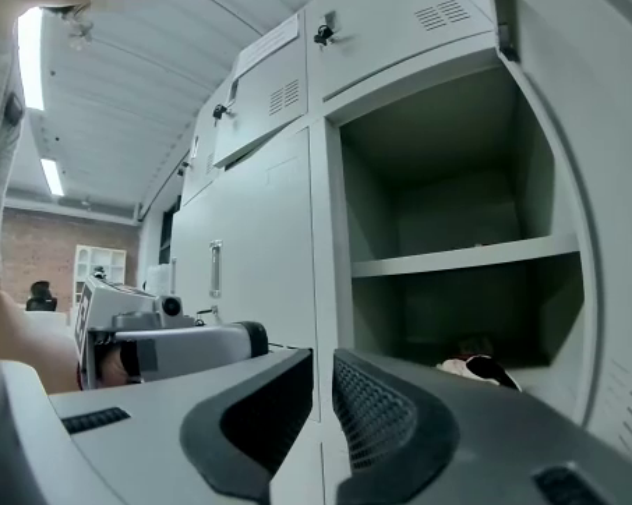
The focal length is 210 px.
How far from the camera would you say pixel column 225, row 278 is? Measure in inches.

14.7

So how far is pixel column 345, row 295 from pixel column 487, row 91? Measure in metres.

0.333

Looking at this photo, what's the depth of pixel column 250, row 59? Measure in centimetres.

41.8

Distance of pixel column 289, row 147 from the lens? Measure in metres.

0.305

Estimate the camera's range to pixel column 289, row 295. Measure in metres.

0.277

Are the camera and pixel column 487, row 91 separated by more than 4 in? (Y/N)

Y

